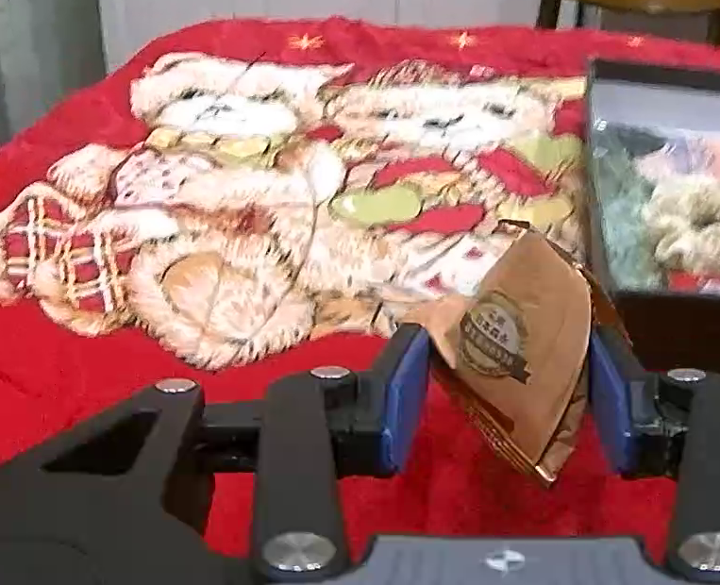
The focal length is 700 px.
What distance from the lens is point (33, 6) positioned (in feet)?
5.944

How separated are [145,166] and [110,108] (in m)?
0.087

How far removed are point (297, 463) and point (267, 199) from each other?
24.9cm

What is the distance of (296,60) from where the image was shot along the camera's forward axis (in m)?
0.482

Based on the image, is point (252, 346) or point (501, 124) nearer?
point (252, 346)

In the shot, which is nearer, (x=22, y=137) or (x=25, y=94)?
(x=22, y=137)

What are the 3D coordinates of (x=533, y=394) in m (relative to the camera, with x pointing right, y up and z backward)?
(0.034, -0.021, -0.140)

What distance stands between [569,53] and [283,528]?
48.9cm

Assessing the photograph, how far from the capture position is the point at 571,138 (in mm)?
366

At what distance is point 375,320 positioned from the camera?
24.8 cm

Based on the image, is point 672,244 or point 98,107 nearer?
point 672,244

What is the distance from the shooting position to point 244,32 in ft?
1.772

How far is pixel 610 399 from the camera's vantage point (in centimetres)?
11.2

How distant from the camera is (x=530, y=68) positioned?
0.463 meters

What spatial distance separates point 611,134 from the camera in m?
0.345

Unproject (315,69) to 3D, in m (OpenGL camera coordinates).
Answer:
(-0.033, 0.150, -0.466)

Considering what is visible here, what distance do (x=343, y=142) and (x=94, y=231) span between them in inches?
5.55
